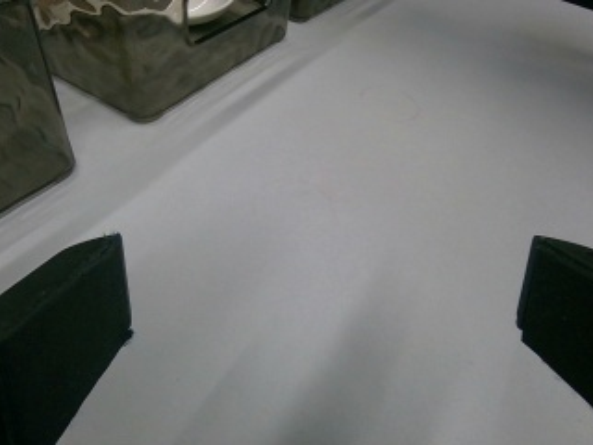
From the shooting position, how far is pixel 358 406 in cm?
13.9

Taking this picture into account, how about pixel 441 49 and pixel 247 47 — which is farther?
pixel 441 49

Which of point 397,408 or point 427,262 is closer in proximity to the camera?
point 397,408

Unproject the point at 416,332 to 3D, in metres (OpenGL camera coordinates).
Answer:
(0.048, -0.044, -0.161)

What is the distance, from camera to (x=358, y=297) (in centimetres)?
16.7

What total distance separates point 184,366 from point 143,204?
0.252ft

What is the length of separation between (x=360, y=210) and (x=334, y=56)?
0.151 m

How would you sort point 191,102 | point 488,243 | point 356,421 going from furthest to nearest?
point 191,102 → point 488,243 → point 356,421

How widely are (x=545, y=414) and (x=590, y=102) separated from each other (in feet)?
0.886

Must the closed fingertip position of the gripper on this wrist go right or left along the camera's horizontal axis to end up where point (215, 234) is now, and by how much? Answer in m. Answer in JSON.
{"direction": "left", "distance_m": 0.042}

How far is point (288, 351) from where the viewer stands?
147mm

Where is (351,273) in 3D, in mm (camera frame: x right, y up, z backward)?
(23, -22, -174)

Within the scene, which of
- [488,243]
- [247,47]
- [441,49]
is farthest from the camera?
[441,49]

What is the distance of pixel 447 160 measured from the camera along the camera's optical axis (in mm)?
238

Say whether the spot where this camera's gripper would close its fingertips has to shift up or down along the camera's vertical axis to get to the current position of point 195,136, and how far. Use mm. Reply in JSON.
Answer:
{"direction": "up", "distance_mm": 53}

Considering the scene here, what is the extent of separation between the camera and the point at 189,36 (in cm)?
20.5

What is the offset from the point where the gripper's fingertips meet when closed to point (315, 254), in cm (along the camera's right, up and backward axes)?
(0.1, -0.7, -6.4)

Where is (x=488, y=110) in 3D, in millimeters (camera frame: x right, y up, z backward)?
(134, 79, -284)

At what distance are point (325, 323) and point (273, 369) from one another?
0.028 meters

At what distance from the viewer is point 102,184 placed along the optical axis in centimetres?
18.2

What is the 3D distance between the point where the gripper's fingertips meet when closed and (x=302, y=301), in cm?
5.4

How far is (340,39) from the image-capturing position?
0.314 metres

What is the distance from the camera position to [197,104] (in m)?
0.231

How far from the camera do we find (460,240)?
0.198 meters

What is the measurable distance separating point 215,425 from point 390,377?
0.064m

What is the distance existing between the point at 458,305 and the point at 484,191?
8.1 centimetres
